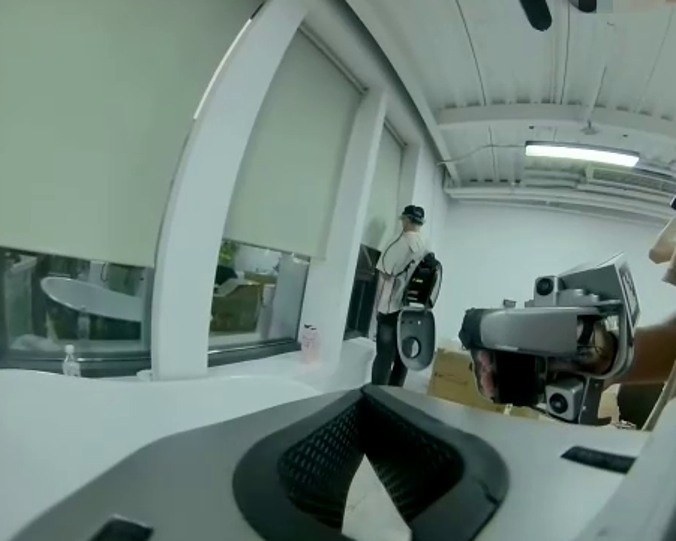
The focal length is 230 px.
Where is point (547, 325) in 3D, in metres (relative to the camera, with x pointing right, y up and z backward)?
(0.117, -0.032, -0.094)

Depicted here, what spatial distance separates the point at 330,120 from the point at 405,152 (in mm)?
1164

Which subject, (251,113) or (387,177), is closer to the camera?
(251,113)

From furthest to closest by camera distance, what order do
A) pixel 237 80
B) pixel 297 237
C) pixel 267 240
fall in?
pixel 297 237 > pixel 267 240 > pixel 237 80

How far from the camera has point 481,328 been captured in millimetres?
117

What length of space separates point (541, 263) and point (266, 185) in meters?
3.571

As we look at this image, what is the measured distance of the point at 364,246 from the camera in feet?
6.276

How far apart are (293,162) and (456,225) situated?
287.9 cm

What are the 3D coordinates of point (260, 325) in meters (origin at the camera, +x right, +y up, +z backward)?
(-0.533, -0.374, -1.495)

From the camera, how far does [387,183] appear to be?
2.050m

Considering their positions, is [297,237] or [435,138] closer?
[297,237]

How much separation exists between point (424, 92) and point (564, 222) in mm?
2740

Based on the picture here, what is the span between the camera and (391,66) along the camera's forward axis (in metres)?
1.495

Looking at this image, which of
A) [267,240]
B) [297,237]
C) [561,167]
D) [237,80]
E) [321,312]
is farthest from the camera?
[561,167]

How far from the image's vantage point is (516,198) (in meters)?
2.480

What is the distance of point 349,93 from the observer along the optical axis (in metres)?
1.496

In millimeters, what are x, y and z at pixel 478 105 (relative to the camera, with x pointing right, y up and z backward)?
(1334, 1649, -1675)

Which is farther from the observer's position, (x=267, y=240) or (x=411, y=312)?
(x=411, y=312)

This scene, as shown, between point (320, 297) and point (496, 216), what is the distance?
301.2cm

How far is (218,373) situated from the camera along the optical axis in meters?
1.066

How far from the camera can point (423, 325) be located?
58.94 inches

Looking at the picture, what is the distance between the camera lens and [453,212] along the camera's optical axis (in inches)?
127.78

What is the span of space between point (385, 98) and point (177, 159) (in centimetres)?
157.2
